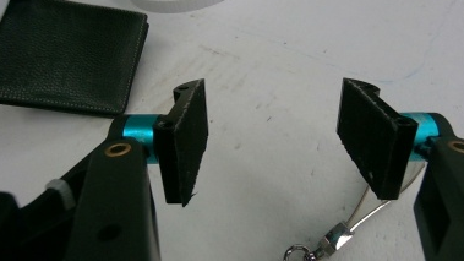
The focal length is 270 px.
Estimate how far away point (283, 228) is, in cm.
15.4
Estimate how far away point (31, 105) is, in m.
0.202
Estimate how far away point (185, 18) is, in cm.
29.6
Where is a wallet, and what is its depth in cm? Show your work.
Location: (69, 43)
Edges: (57, 110), (75, 2)
Size in pixels = sqrt((75 - 57)**2 + (110 - 2)**2) = 109 px
Real size ~ 9.3 cm
Distance = focal length * real size / size in pixels = 270 * 9.3 / 109 = 23.0 cm
